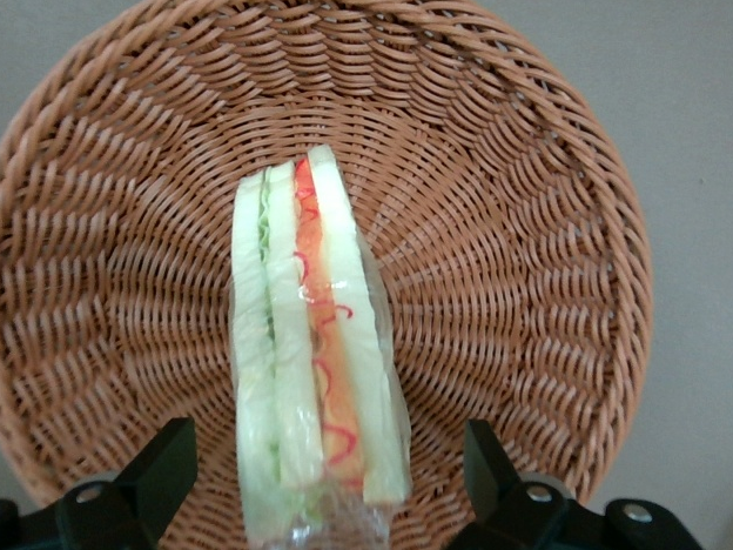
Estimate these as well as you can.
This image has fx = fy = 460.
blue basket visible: 0
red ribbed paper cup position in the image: not in frame
camera depth of the basket at (517,228): 23.0 centimeters
sandwich (x, y): (314,347)
